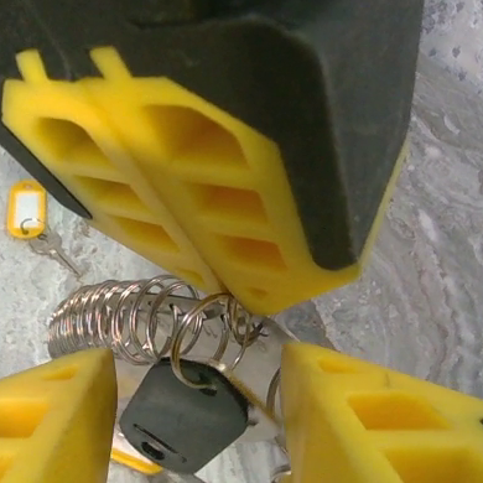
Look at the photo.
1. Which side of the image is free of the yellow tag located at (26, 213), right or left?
Right
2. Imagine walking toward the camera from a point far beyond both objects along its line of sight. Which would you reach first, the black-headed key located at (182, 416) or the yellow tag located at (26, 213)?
The yellow tag
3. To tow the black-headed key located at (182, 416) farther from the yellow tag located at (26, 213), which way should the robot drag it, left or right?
Right
